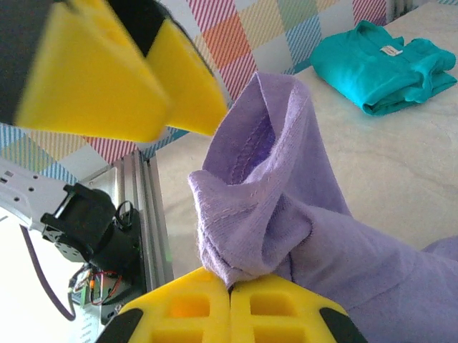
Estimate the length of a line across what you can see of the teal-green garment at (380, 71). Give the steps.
True span ≈ 24.7 cm
Endpoints: (313, 51), (443, 90)
Span in the image = √((443 - 313)² + (90 - 51)²) = 136 px
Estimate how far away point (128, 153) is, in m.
0.697
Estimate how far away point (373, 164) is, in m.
0.390
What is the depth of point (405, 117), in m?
0.423
